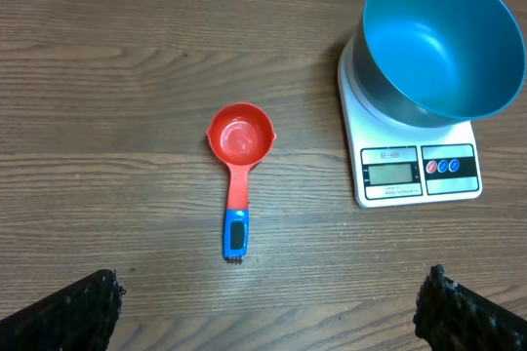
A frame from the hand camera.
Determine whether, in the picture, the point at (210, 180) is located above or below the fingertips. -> Above.
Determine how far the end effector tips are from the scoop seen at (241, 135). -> 250 mm.
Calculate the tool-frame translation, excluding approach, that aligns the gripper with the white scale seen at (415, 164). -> 155 mm right, then 69 mm down.
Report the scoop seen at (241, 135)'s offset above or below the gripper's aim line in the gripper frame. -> 35 mm down.
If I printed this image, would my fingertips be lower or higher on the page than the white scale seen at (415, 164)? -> Lower.
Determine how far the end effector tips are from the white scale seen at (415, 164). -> 299 mm.
